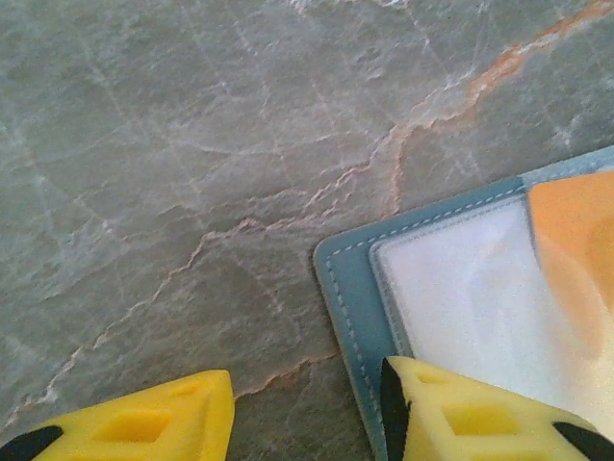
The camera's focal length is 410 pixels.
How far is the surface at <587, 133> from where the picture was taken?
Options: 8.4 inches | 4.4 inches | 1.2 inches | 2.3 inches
4.4 inches
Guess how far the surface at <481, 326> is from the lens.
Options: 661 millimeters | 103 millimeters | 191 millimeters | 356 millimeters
103 millimeters
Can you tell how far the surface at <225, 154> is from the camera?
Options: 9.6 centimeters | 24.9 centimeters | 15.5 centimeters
9.6 centimeters
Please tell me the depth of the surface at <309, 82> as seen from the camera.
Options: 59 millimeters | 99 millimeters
99 millimeters
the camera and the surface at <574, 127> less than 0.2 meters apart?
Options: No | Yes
Yes
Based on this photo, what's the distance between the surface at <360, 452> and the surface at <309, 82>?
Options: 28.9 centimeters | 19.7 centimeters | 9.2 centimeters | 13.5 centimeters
9.2 centimeters
